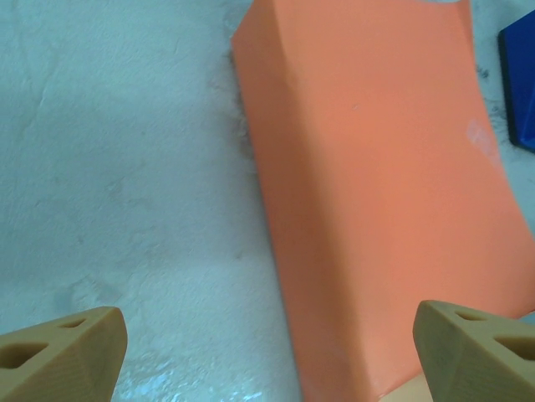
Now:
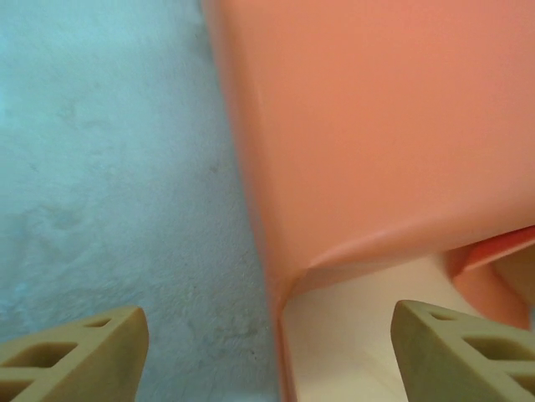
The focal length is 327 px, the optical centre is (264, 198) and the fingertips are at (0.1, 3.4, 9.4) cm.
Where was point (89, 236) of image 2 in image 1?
[130, 310]
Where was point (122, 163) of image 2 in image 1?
[162, 244]
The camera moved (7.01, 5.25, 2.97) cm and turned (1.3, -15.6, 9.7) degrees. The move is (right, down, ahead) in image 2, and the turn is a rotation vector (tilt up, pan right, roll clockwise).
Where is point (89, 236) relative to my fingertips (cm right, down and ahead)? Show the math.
In image 1: (130, 310)
Lens distortion: small
Without the rotation = (130, 310) rotated by (-1.3, 15.6, -9.7) degrees = (244, 324)
Parallax in x = 244 - 89 = 155 px
Pixels from centre = 244 - 264 = -20 px
Depth = (focal length * move right - pixels from centre * move ahead) / parallax = (327 * 7.01 - (-20) * 2.97) / 155 = (2292.27 - (-59.4)) / 155 = 2351.67 / 155 = 15.2 cm
Right of the camera = (x - centre x) * depth / focal length = (89 - 264) * 15.2 / 327 = -8.1 cm
Down from the camera = (y - centre y) * depth / focal length = (236 - 198) * 15.2 / 327 = 1.8 cm
Offset = (right, down, depth) - fingertips = (-8.1, 1.8, 15.2) - (0.1, 3.4, 9.4) = (-8.2, -1.6, 5.8) cm
Would closing now pinch that exact spot? no
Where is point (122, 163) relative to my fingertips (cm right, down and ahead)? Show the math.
In image 1: (162, 244)
Lens distortion: small
Without the rotation = (162, 244) rotated by (-1.3, 15.6, -9.7) degrees = (263, 258)
Parallax in x = 263 - 122 = 141 px
Pixels from centre = 263 - 264 = -1 px
Depth = (focal length * move right - pixels from centre * move ahead) / parallax = (327 * 7.01 - (-1) * 2.97) / 141 = (2292.27 - (-2.97)) / 141 = 2295.24 / 141 = 16.3 cm
Right of the camera = (x - centre x) * depth / focal length = (122 - 264) * 16.3 / 327 = -7.1 cm
Down from the camera = (y - centre y) * depth / focal length = (163 - 198) * 16.3 / 327 = -1.7 cm
Offset = (right, down, depth) - fingertips = (-7.1, -1.7, 16.3) - (0.1, 3.4, 9.4) = (-7.2, -5.1, 6.9) cm
Would closing now pinch that exact spot? no
